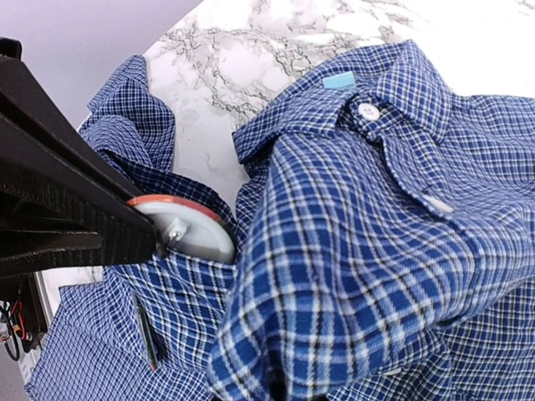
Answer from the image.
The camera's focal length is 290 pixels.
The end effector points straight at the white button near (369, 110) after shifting 57 mm right and 68 mm up.
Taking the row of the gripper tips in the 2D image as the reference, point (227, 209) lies above it.
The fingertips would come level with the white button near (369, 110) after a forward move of 86 mm.
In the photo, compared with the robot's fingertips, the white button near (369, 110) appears higher.
